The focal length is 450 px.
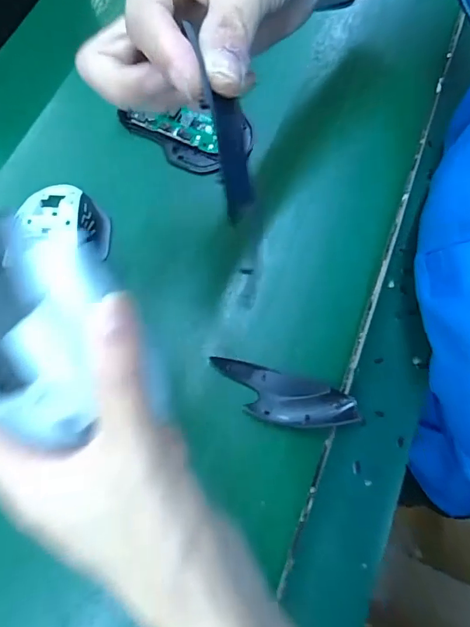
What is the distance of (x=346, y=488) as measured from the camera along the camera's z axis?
0.320 meters

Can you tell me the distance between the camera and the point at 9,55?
38.3cm

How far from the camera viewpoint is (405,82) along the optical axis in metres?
0.413

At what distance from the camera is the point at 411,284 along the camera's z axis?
0.347 meters

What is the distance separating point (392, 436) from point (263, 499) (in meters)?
0.096

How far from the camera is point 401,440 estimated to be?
0.326m

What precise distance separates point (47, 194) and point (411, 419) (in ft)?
1.035

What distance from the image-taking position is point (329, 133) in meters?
0.414

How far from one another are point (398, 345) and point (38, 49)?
1.401 feet

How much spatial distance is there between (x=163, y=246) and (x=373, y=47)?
0.885ft

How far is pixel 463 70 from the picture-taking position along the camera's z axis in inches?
16.26

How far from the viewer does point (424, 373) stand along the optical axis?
33.5 cm

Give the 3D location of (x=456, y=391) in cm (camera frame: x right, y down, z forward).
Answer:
(12.9, 4.1, 27.8)

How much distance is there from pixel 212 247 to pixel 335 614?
269mm

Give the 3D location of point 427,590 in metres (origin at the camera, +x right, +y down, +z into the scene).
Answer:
(0.398, 0.556, 1.052)

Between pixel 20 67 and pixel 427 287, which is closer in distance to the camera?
pixel 427 287

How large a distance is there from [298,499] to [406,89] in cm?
37.4

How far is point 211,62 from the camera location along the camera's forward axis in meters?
0.136

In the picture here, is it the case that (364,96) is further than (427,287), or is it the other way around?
(364,96)

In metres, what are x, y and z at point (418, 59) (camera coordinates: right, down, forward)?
(0.175, -0.246, 0.405)
